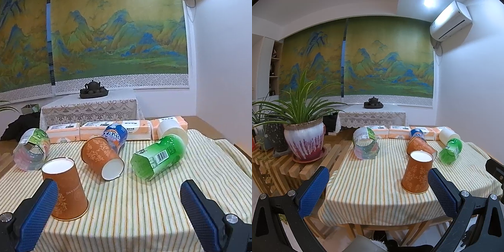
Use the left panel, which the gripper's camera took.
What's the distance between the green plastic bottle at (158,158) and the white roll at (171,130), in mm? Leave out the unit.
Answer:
118
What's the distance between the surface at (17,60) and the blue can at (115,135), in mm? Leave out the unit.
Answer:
1983
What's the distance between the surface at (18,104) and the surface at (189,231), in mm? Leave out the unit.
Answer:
2234
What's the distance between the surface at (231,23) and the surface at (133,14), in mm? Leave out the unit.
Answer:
1054
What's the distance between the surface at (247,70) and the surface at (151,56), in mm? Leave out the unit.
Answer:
1072
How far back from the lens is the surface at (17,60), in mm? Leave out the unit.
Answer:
1734
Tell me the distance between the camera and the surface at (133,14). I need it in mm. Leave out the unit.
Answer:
1633
